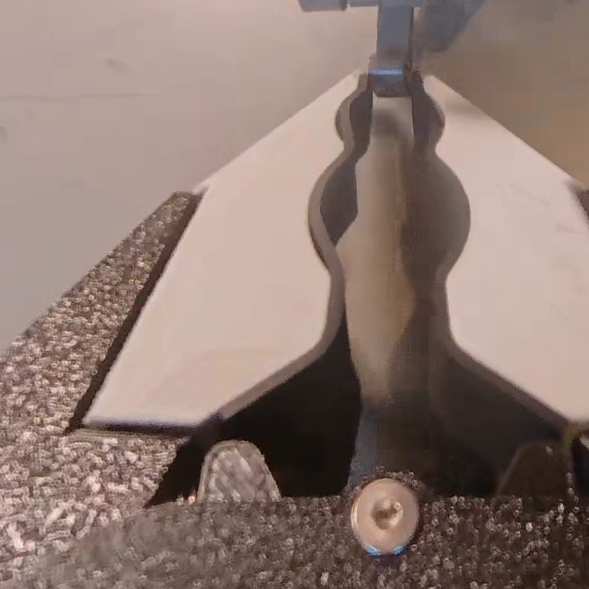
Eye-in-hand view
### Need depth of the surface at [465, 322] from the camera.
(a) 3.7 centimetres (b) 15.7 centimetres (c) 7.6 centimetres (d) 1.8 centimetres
(c)

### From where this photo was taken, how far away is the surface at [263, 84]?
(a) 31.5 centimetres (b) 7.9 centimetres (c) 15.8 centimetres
(c)

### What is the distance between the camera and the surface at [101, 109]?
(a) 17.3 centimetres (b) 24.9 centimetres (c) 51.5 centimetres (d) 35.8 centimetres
(a)

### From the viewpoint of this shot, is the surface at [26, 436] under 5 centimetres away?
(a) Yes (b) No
(b)

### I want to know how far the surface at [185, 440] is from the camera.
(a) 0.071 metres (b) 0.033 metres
(a)

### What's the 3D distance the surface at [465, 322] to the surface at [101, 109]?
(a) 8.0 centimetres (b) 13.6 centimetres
(b)

